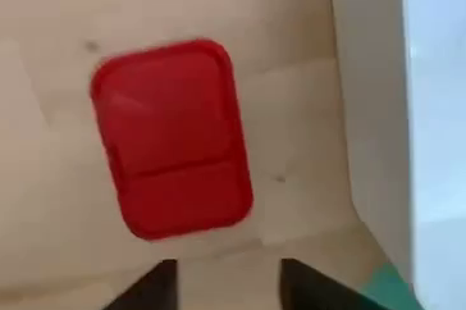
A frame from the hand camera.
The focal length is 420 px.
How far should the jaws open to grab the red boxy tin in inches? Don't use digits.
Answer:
Two inches
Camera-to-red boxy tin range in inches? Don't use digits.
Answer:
Six inches
